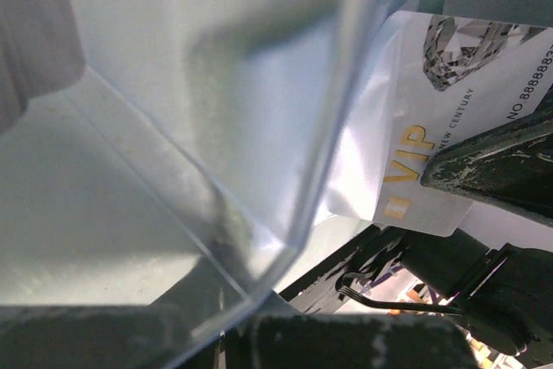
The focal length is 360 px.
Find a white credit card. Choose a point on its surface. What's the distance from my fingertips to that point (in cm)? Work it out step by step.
Where the fingertips would meet: pixel (222, 248), depth ~ 14.9 cm
White credit card: pixel (478, 67), depth ~ 12.3 cm
Forward = object depth - fingertip depth = 12.3 - 14.9 = -2.6 cm
Right of the fingertips ~ 8.9 cm
Down from the fingertips ~ -6.5 cm
Distance = sqrt(forward**2 + right**2 + down**2) = sqrt((-2.6)**2 + 8.9**2 + (-6.5)**2) = 11.3 cm
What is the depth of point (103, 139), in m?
0.09
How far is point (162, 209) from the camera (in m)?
0.12
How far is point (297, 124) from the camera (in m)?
0.14
